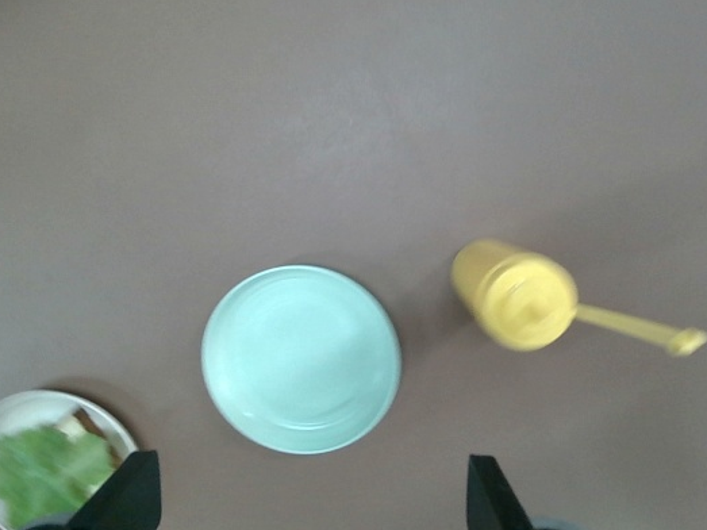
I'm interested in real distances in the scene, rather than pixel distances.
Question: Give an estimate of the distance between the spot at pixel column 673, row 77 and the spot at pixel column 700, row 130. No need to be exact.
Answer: The vector from the spot at pixel column 673, row 77 to the spot at pixel column 700, row 130 has a length of 6 centimetres.

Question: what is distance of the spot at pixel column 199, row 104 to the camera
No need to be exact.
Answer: The spot at pixel column 199, row 104 has a depth from the camera of 52 centimetres.

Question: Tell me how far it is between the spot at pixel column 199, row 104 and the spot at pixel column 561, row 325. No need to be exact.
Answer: In the real scene, the spot at pixel column 199, row 104 and the spot at pixel column 561, row 325 are separated by 39 centimetres, point to point.

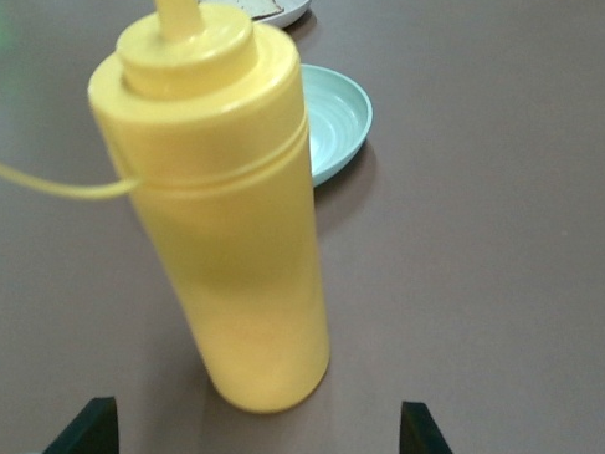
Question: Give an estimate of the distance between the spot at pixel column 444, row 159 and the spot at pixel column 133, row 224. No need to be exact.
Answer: The vector from the spot at pixel column 444, row 159 to the spot at pixel column 133, row 224 has a length of 24 centimetres.

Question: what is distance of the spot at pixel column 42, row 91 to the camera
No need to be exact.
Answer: The spot at pixel column 42, row 91 has a depth from the camera of 53 centimetres.

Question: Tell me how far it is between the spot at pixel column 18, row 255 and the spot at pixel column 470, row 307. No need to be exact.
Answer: In the real scene, the spot at pixel column 18, row 255 and the spot at pixel column 470, row 307 are separated by 30 centimetres, point to point.

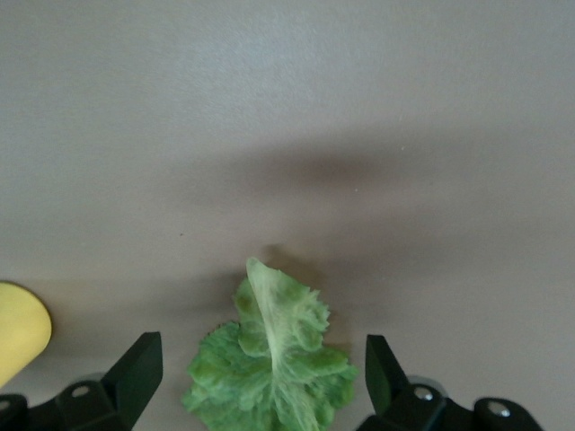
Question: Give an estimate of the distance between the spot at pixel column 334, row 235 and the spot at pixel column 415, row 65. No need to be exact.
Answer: The vector from the spot at pixel column 334, row 235 to the spot at pixel column 415, row 65 has a length of 11 centimetres.

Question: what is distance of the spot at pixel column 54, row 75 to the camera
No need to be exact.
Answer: The spot at pixel column 54, row 75 has a depth from the camera of 20 centimetres.

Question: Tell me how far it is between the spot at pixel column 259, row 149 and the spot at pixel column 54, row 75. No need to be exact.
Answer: In the real scene, the spot at pixel column 259, row 149 and the spot at pixel column 54, row 75 are separated by 13 centimetres, point to point.

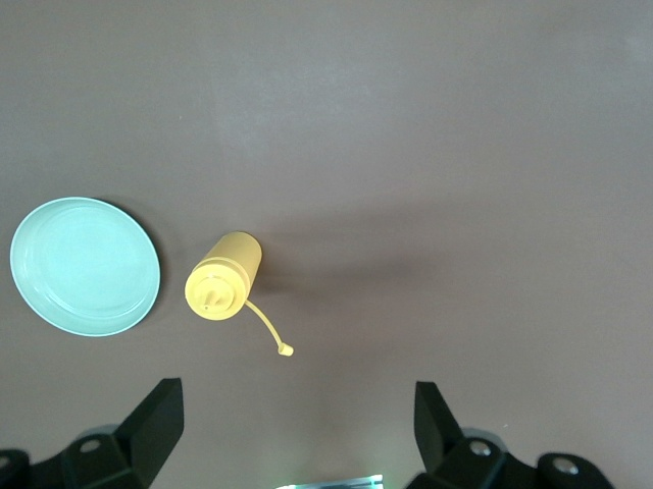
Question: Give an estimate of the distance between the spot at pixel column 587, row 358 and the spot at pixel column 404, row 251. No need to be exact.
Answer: The vector from the spot at pixel column 587, row 358 to the spot at pixel column 404, row 251 has a length of 35 centimetres.

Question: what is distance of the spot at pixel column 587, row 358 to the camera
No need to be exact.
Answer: The spot at pixel column 587, row 358 has a depth from the camera of 62 centimetres.

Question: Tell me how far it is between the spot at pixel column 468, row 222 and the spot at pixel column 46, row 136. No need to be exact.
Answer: In the real scene, the spot at pixel column 468, row 222 and the spot at pixel column 46, row 136 are separated by 58 centimetres, point to point.

